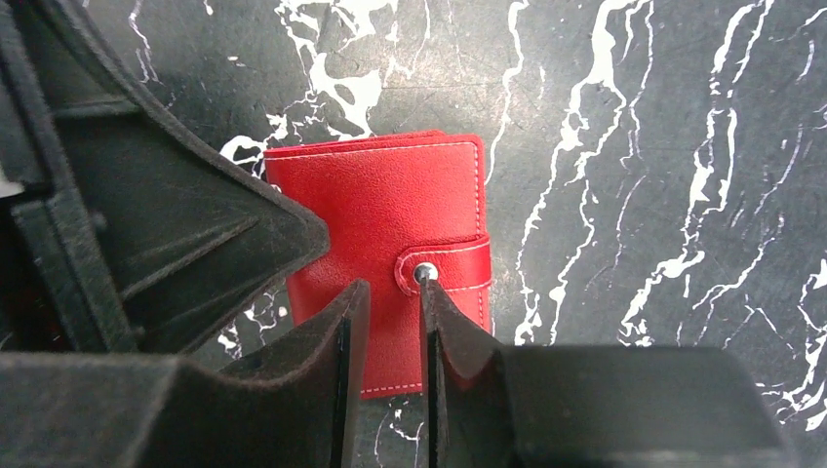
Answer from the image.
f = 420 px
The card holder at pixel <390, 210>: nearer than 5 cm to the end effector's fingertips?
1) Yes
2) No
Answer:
1)
